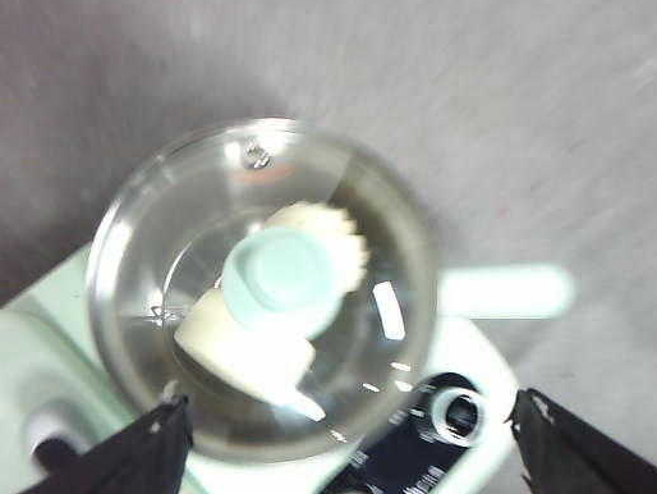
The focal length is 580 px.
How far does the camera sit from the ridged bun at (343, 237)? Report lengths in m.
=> 0.270
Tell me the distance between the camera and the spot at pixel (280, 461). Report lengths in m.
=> 0.242
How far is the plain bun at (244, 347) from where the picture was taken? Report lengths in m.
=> 0.262
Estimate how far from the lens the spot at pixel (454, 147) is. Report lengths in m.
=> 0.446
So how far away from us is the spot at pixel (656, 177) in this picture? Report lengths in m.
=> 0.472
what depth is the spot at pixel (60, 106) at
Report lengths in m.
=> 0.400
